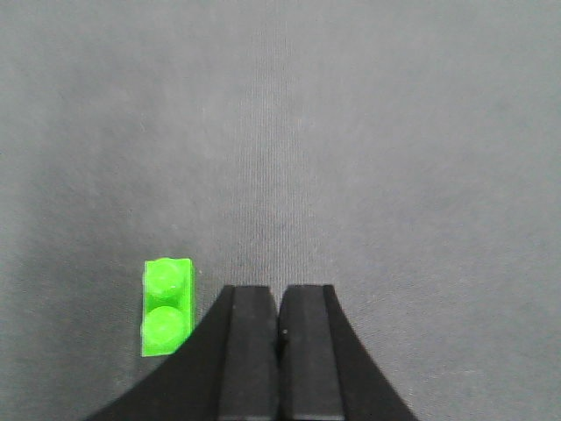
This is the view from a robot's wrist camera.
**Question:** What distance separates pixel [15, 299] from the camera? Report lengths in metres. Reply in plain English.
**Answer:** The camera's distance to pixel [15, 299] comes out to 0.32 m.

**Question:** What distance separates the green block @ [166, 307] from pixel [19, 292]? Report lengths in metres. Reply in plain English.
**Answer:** Straight-line distance, the green block @ [166, 307] to pixel [19, 292]: 0.12 m.

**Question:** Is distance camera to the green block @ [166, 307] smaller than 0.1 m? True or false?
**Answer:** false

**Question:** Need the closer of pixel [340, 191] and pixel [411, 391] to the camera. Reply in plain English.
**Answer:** When pixel [340, 191] and pixel [411, 391] are compared by distance to the camera, the closer is pixel [411, 391].

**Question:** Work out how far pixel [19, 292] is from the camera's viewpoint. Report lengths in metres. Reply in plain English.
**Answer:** As far as I can tell, pixel [19, 292] is 0.32 m from the camera.

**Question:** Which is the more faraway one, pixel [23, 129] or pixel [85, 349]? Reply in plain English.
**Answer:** Between pixel [23, 129] and pixel [85, 349], the one lying at greater depth is pixel [23, 129].

